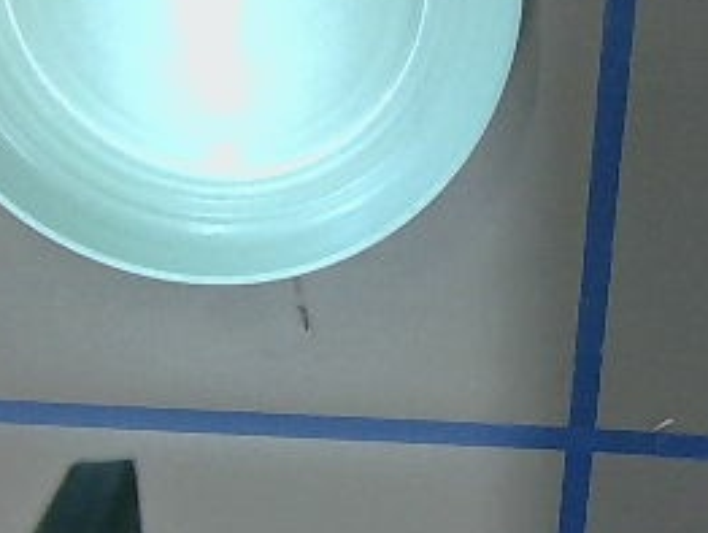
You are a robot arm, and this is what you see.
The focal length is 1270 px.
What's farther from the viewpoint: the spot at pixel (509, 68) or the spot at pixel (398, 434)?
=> the spot at pixel (398, 434)
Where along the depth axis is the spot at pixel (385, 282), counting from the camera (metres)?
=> 0.443 m
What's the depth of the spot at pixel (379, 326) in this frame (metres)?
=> 0.451 m
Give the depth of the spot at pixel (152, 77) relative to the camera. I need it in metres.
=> 0.411 m
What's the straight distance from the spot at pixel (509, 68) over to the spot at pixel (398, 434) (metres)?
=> 0.151 m
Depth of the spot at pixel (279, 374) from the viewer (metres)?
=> 0.462 m
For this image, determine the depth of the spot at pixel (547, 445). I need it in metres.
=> 0.465 m
